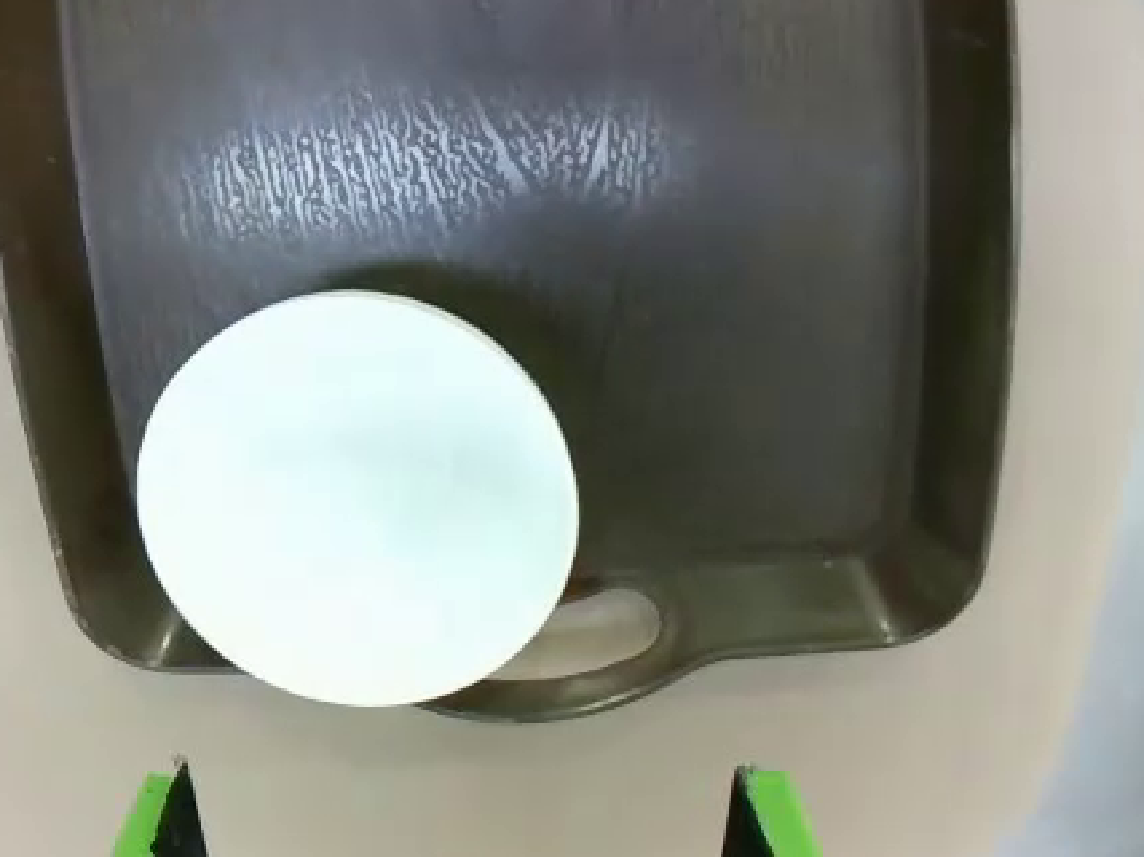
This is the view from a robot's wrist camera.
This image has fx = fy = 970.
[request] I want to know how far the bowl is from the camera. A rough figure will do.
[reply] Roughly 0.24 meters
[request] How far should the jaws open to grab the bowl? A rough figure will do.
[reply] Roughly 0.11 meters
